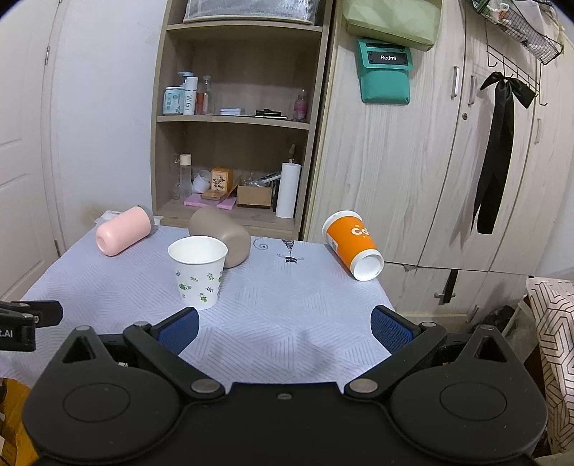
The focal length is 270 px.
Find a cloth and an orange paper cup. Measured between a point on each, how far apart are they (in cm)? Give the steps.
Cloth: at (290, 317), depth ≈ 34.3 cm
Orange paper cup: at (345, 232), depth ≈ 47.3 cm
Offset across the image ≈ 15.8 cm
Depth offset = 47.3 − 34.3 = 13.0 cm
Total distance = √(offset across the image² + depth offset²) = √(15.8² + 13.0²) = 20.5 cm
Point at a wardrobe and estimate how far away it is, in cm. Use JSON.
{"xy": [405, 167], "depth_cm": 64.9}
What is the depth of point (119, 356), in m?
0.075
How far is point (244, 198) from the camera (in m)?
0.873
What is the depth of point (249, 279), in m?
0.406
